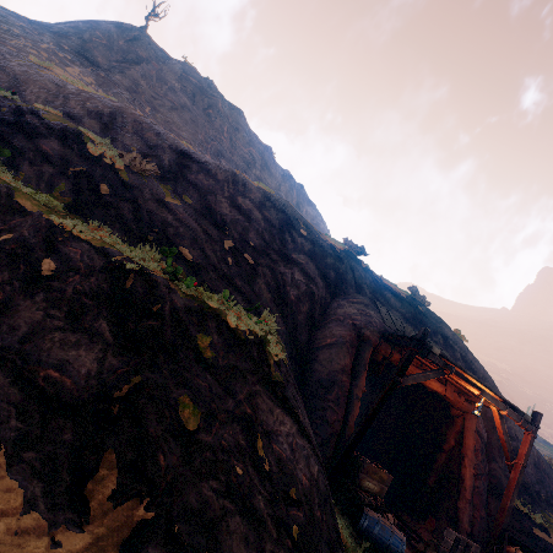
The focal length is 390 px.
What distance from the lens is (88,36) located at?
3246cm

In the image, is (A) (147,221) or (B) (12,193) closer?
(B) (12,193)

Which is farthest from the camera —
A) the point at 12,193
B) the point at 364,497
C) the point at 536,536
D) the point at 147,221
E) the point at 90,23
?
the point at 90,23

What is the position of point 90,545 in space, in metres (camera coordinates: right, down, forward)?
(-1.51, 2.20, 3.38)

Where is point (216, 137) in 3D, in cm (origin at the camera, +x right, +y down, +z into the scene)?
(-528, -1252, 3543)

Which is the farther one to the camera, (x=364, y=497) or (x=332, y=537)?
(x=364, y=497)

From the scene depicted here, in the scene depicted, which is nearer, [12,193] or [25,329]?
[25,329]

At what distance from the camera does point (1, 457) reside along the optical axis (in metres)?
3.72

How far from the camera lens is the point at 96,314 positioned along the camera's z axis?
18.5 feet

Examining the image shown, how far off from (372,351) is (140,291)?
28.1 feet

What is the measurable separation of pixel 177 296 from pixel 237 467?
288 centimetres

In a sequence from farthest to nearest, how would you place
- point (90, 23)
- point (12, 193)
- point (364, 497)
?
point (90, 23) > point (364, 497) > point (12, 193)

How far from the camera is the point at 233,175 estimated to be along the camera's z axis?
1566 centimetres

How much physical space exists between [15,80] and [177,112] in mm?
20236

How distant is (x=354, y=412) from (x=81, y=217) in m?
8.47

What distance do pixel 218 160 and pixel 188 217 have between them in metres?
23.4

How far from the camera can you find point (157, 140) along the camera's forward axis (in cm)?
1556

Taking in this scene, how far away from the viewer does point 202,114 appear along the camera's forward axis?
3595 cm

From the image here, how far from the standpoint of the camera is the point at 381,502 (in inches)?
387

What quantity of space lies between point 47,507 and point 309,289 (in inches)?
394

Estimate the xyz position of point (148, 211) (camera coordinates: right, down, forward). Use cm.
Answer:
(-331, -172, 1051)

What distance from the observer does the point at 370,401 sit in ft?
62.3

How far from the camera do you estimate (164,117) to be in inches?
1213
